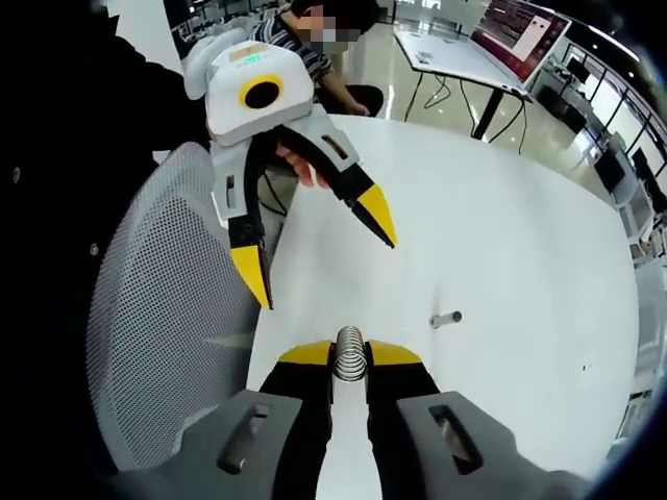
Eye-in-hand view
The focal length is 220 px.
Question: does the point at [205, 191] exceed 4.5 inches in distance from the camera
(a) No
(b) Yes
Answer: (b) Yes

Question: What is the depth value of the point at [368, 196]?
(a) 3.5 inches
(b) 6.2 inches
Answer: (b) 6.2 inches

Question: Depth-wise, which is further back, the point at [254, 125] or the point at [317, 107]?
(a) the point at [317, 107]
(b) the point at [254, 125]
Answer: (a) the point at [317, 107]

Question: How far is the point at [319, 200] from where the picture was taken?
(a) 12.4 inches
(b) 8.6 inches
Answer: (a) 12.4 inches

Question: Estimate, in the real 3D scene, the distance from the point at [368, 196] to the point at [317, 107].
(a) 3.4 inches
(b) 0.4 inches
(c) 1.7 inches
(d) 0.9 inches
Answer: (a) 3.4 inches

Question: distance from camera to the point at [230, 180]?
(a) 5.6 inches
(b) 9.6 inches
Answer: (a) 5.6 inches

